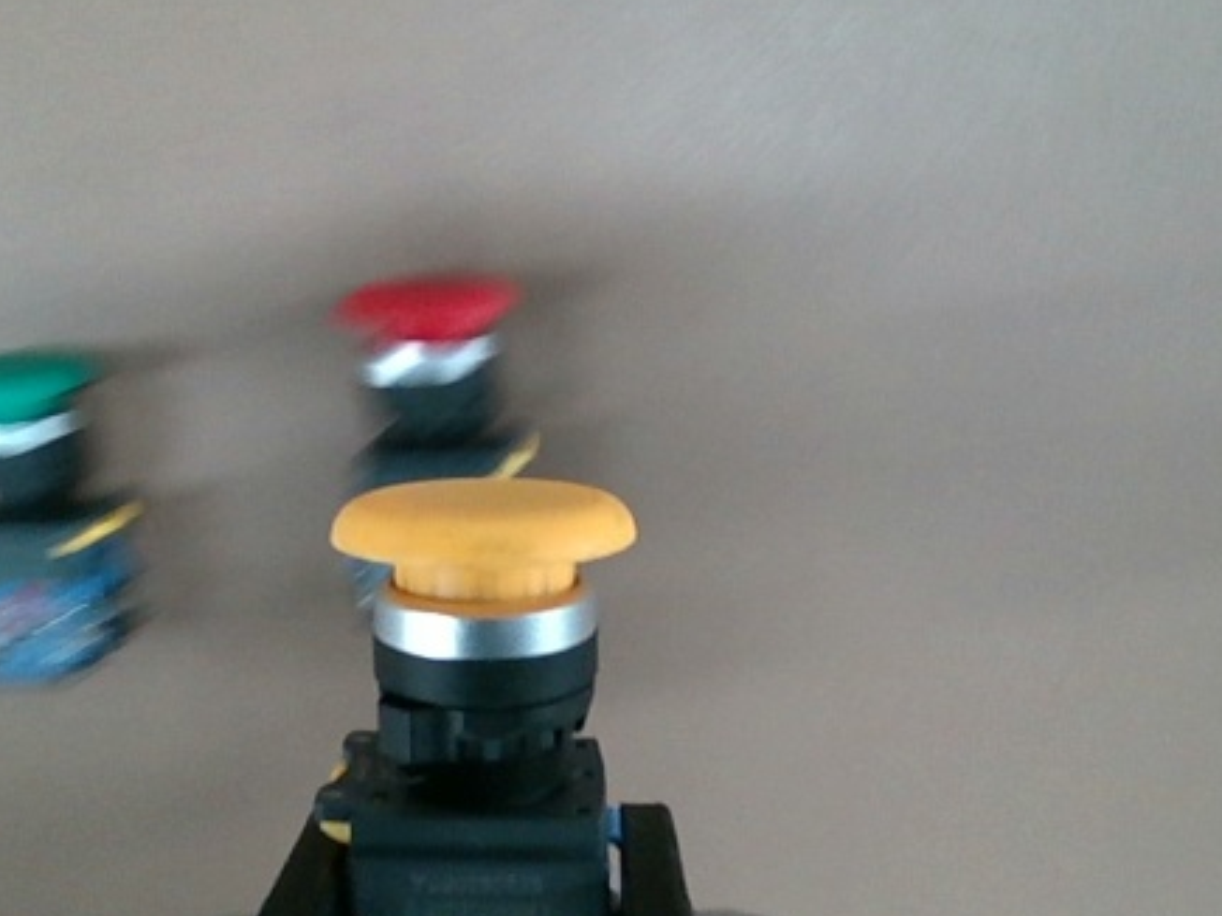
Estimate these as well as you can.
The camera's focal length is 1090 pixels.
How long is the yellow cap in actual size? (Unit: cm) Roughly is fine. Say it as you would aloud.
four centimetres
